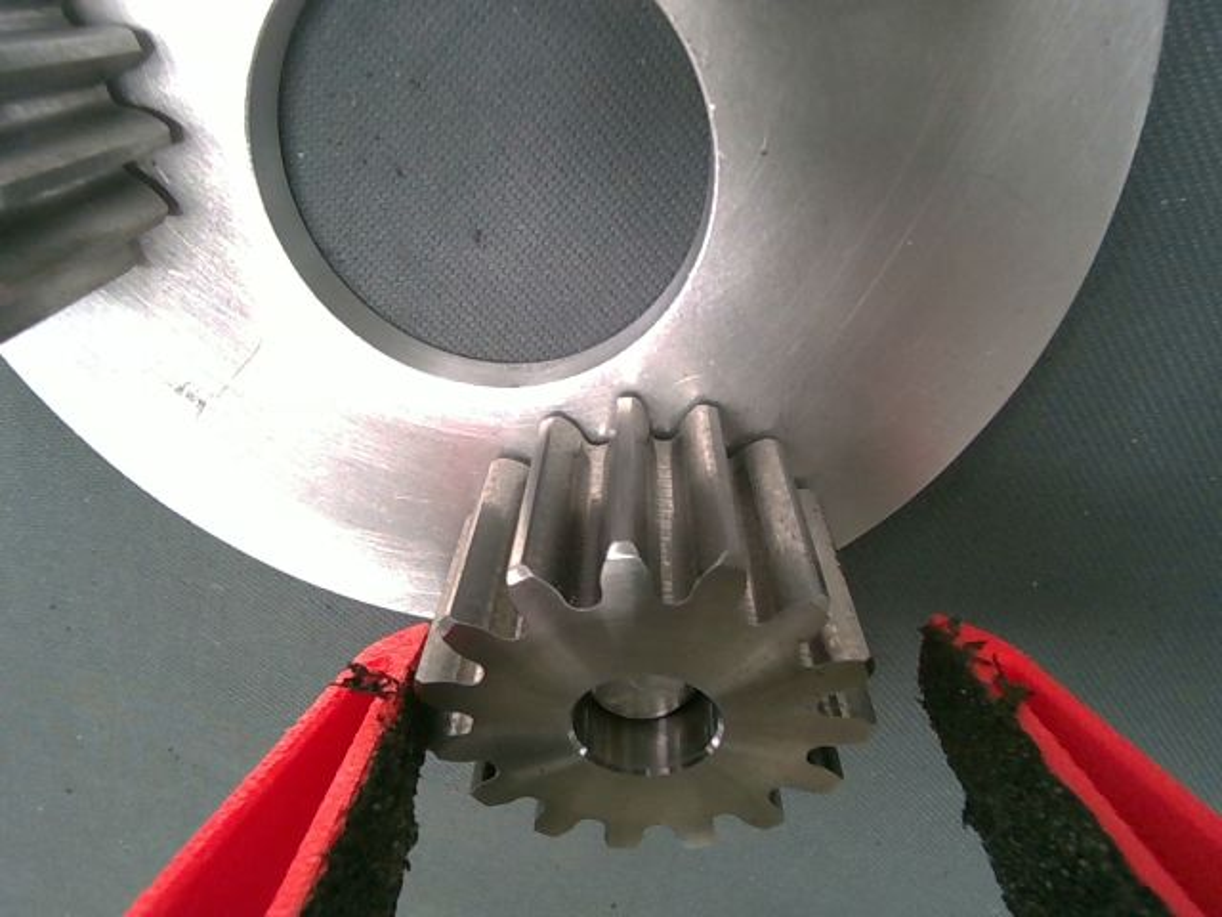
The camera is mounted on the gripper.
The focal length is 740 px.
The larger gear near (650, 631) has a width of 2in.
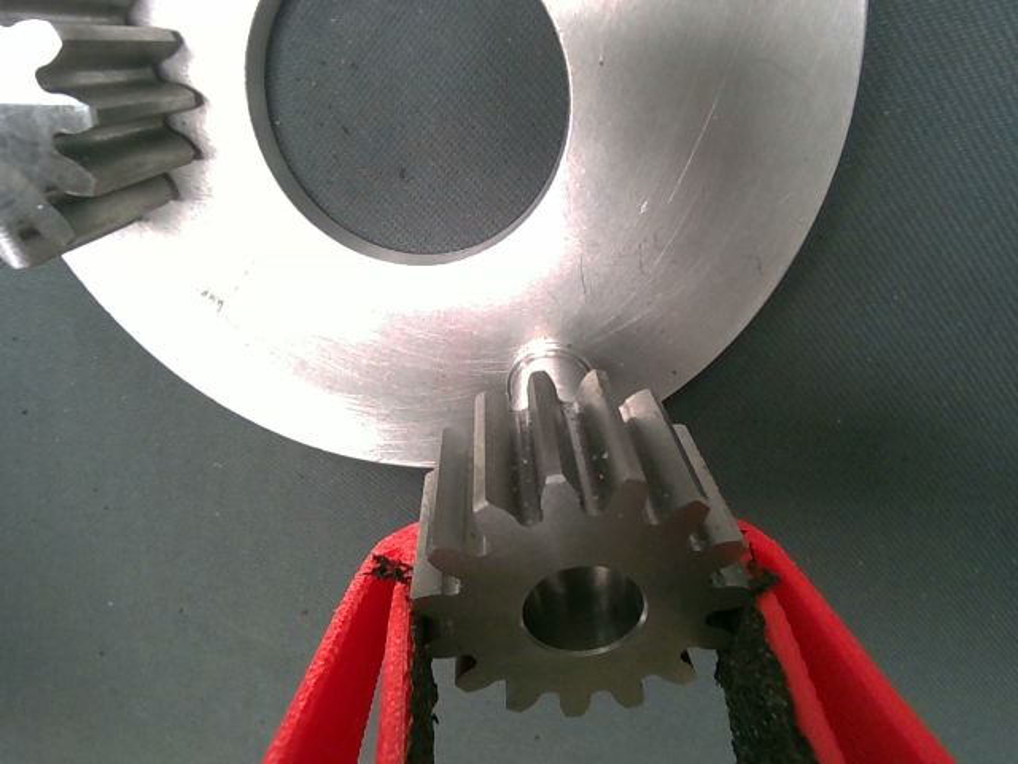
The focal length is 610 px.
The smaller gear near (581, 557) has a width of 2in.
